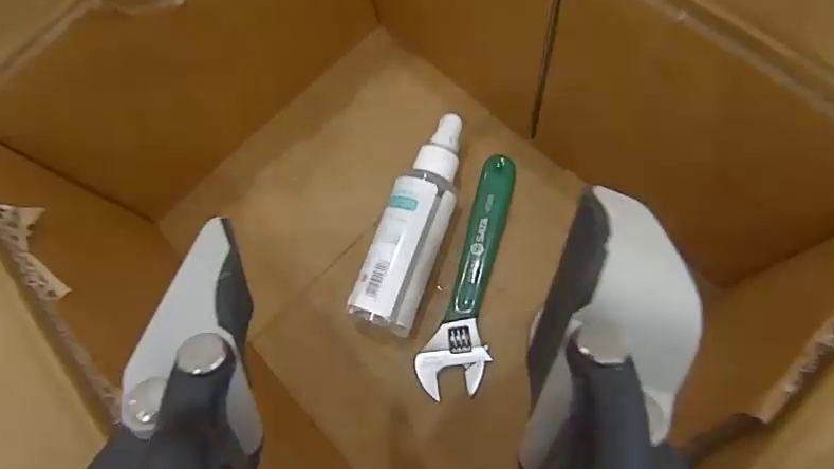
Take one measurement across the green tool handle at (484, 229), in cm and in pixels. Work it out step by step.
Actual size ≈ 10.6 cm
Opposite edges: (462, 319), (503, 155)
Size in the image = sqrt((503 - 462)^2 + (319 - 155)^2) = 169 px
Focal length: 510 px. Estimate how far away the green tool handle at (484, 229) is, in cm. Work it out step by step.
Distance from the camera = focal length * actual size / size in the image = 510 * 10.6 / 169 = 32.0 cm
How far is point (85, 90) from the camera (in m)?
0.259
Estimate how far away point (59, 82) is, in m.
0.246
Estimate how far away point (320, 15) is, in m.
0.335
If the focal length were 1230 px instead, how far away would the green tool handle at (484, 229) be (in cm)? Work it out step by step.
Distance from the camera = focal length * actual size / size in the image = 1230 * 10.6 / 169 = 77.1 cm
